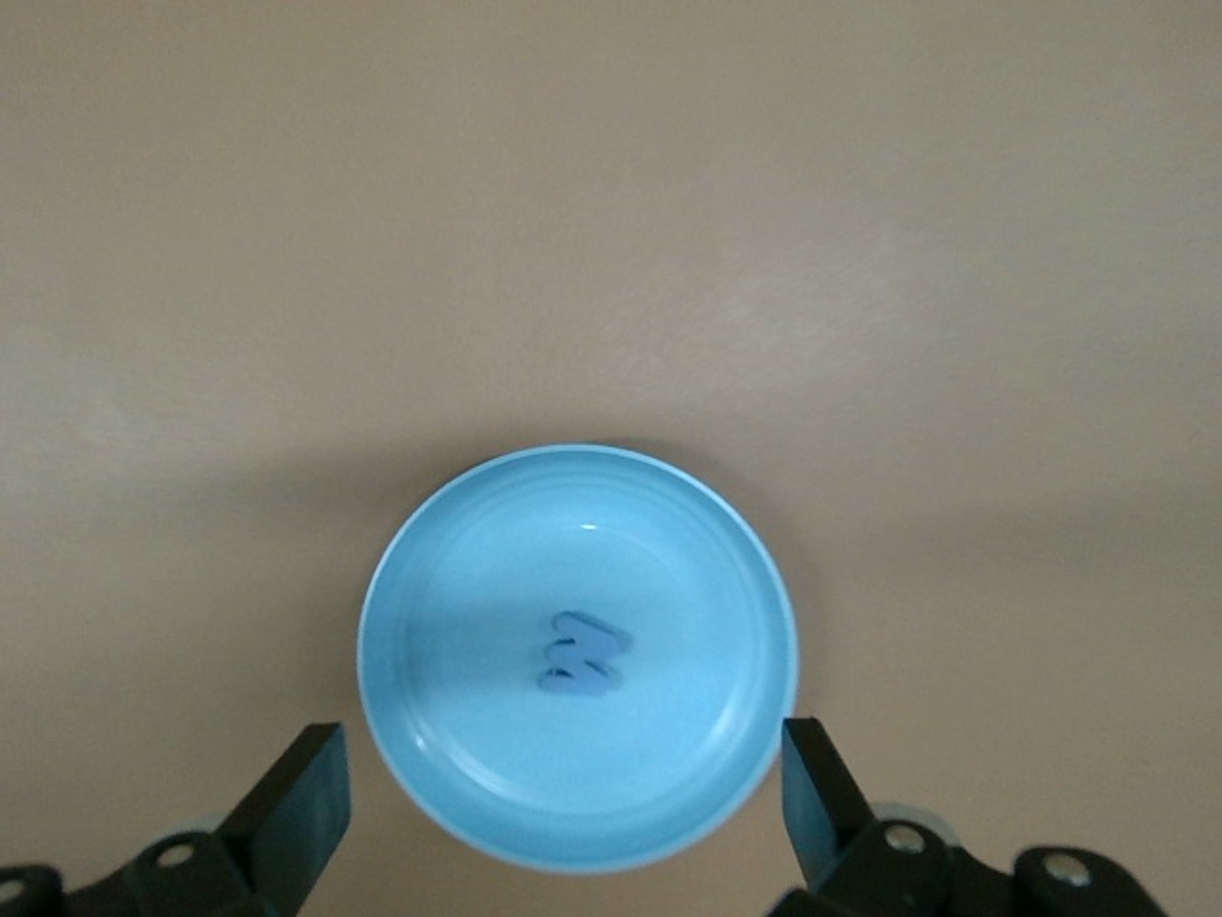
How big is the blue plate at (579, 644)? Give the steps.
Actual size ≈ 19.6 cm
Edge pixels: (359, 659), (795, 659)
Size in the image = 795 − 359 = 436 px
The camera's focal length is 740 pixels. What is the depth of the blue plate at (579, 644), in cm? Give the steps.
Distance = focal length × actual size / size in the image = 740 × 19.6 / 436 = 33.3 cm
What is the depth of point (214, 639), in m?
0.36
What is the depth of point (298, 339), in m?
0.35
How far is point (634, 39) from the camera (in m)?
0.33
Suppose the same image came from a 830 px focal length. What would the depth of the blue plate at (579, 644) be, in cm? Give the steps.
Distance = focal length × actual size / size in the image = 830 × 19.6 / 436 = 37.3 cm
